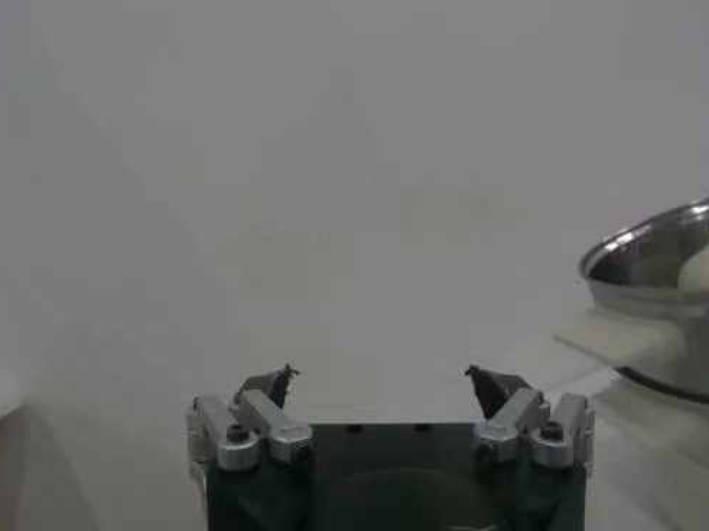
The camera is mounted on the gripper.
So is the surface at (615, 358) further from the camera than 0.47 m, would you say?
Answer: No
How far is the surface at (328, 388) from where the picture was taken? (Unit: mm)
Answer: The surface at (328, 388) sits about 662 mm away.
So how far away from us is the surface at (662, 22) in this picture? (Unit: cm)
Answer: Its depth is about 63.3 cm.
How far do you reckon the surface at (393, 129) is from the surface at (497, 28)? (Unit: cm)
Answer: The distance is about 18.9 cm.
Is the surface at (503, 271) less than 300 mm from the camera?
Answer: No
